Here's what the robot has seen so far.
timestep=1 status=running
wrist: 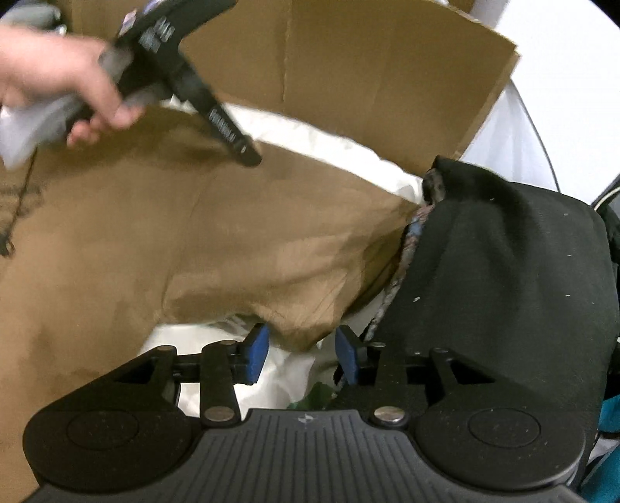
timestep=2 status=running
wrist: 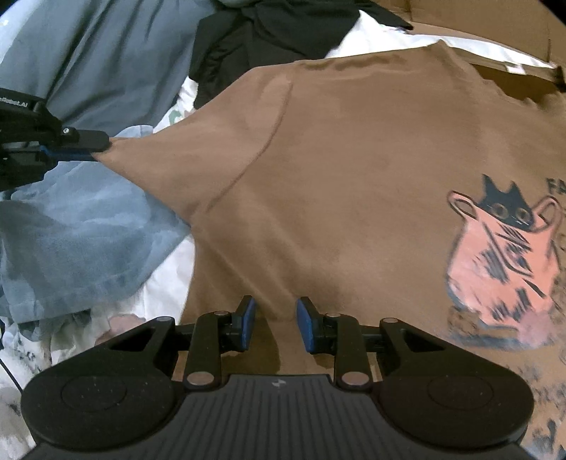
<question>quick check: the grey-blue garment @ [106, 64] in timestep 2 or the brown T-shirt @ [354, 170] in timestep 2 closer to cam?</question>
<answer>brown T-shirt</answer>
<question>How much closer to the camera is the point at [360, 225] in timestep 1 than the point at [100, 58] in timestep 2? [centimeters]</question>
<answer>5.7</answer>
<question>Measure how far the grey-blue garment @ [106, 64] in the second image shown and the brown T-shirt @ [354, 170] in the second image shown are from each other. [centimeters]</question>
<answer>47.0</answer>
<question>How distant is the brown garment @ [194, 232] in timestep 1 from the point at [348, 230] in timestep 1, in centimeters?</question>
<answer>12.1</answer>
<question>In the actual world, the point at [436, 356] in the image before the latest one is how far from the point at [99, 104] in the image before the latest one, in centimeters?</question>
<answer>23.1</answer>
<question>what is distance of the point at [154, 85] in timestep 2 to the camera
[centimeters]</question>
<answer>34.3</answer>
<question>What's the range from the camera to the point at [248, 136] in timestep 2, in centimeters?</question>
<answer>21.2</answer>
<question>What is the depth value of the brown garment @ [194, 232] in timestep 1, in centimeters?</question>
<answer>20.7</answer>
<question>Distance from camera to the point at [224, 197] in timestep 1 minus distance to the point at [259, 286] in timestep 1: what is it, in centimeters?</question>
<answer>3.0</answer>
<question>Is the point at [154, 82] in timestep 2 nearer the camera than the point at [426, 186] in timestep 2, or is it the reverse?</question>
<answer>point at [426, 186] in timestep 2</answer>
